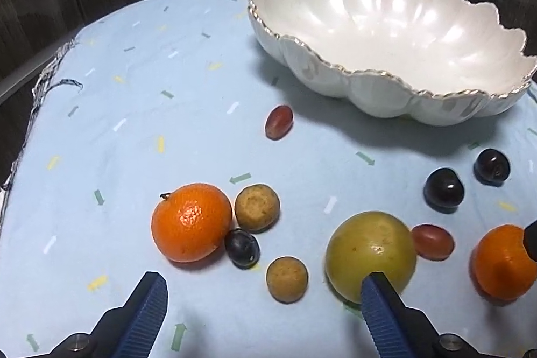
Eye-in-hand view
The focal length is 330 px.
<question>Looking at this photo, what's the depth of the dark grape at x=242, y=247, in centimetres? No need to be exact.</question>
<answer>Somewhere near 17 centimetres.</answer>
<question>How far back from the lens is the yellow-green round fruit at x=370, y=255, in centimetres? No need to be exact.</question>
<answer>About 14 centimetres from the camera.</answer>
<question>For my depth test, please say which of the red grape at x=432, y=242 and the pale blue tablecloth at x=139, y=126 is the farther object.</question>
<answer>The pale blue tablecloth.</answer>
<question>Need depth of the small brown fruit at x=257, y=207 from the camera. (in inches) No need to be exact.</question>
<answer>7 inches.</answer>
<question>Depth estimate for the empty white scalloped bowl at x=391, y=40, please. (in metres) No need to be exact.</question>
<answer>About 0.32 metres from the camera.</answer>
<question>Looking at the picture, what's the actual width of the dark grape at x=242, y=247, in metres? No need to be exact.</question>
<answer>Around 0.02 metres, I'd say.</answer>
